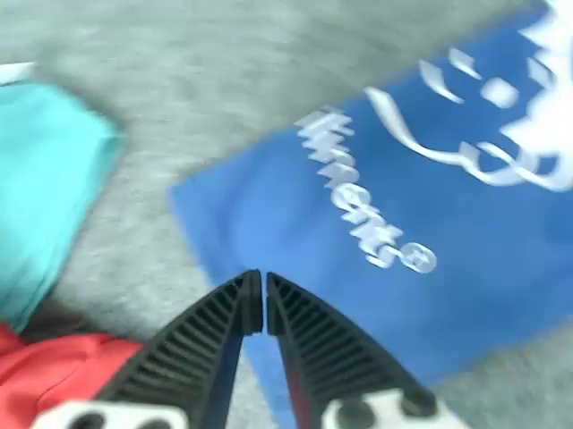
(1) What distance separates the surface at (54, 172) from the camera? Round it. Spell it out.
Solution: Twenty-one centimetres
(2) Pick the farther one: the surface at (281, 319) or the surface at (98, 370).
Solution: The surface at (98, 370)
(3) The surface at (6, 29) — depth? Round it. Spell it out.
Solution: Twenty-one centimetres
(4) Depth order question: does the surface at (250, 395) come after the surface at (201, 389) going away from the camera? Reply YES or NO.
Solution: YES
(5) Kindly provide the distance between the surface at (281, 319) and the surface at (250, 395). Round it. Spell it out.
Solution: Thirteen centimetres
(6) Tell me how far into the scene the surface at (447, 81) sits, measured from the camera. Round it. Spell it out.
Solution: Twenty centimetres
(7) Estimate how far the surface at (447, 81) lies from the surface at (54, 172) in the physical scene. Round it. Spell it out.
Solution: Twenty centimetres
